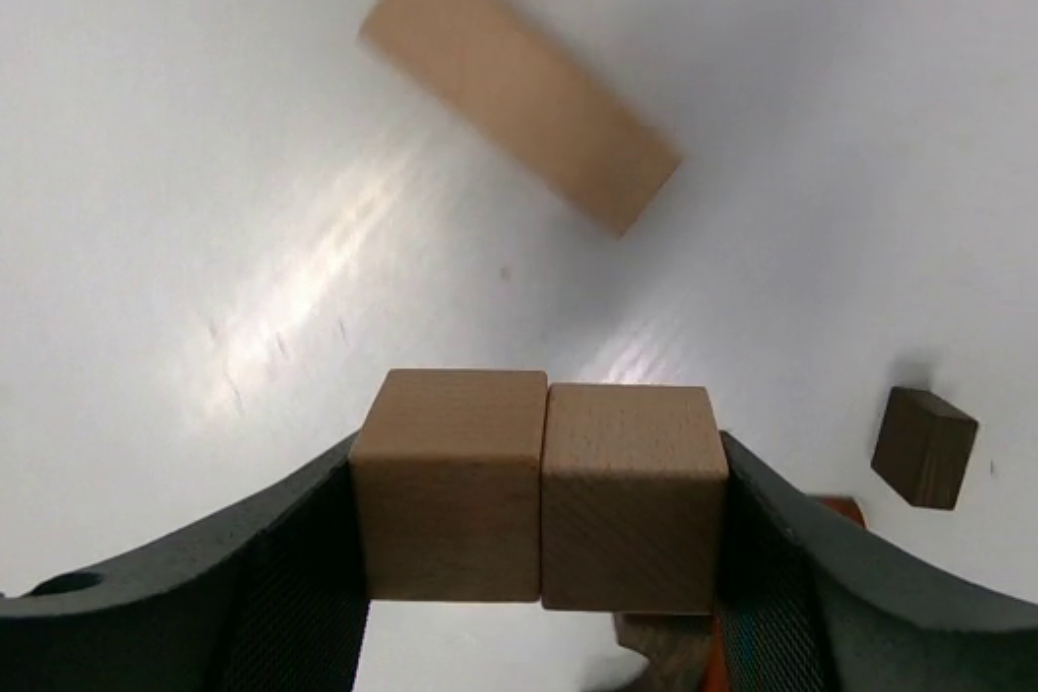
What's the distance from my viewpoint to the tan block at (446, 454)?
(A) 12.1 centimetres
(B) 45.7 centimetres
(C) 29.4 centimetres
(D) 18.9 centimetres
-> (A)
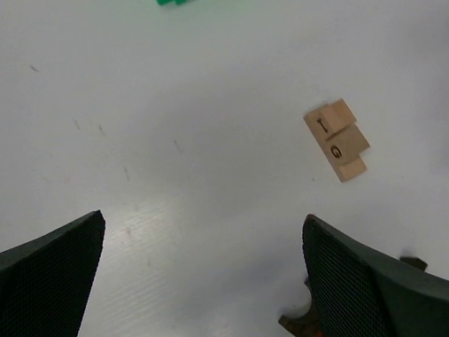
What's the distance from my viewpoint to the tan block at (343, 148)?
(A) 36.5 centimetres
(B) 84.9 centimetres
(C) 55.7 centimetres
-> (A)
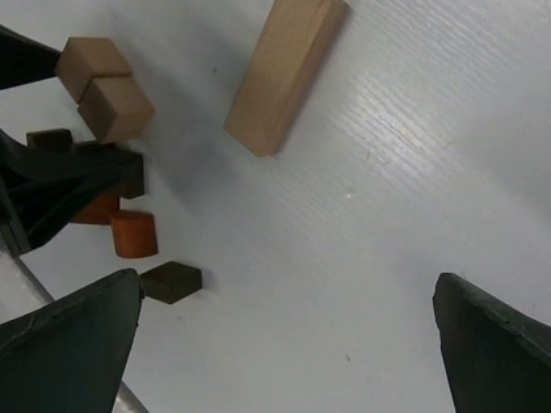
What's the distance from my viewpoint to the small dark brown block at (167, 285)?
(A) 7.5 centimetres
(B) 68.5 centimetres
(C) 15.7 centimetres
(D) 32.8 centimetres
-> (D)
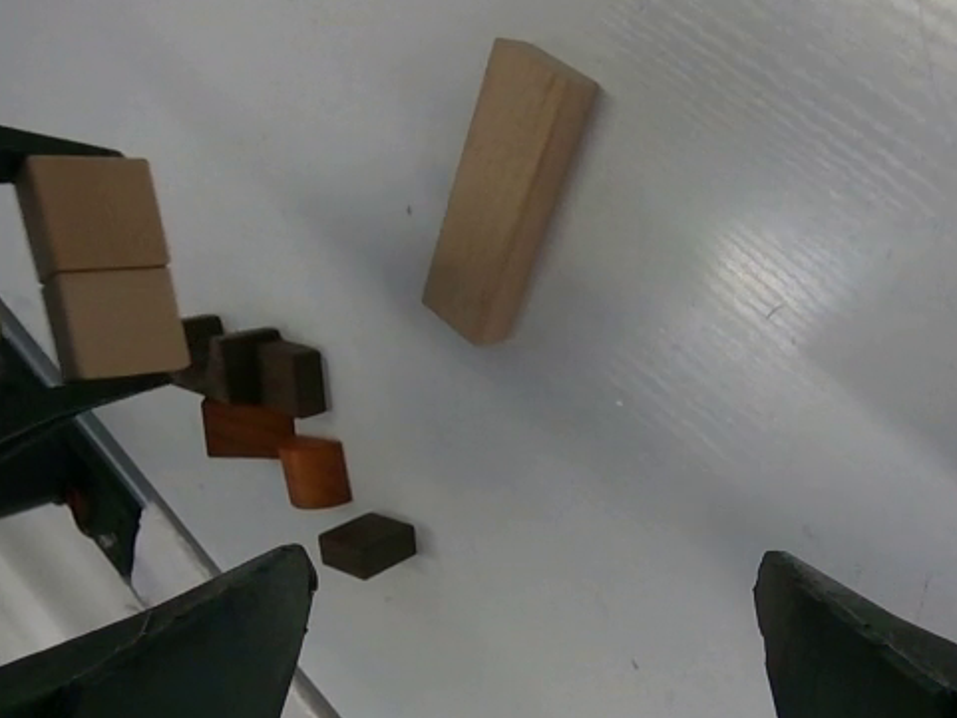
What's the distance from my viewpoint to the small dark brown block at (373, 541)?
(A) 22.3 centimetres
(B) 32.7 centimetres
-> (B)
